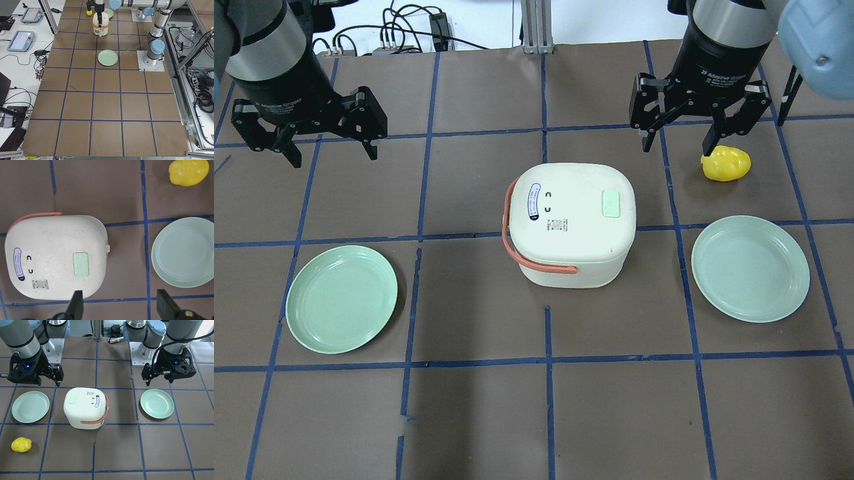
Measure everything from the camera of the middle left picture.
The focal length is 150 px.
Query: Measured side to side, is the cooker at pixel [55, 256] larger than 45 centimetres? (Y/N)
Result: N.
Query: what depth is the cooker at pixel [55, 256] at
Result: 0.272 metres.
